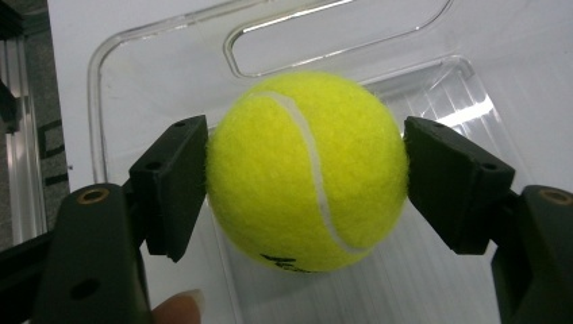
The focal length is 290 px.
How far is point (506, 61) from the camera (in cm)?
15.1
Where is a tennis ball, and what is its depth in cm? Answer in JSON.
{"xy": [307, 161], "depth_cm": 6.4}
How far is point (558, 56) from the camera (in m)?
0.150
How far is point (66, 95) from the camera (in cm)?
16.7
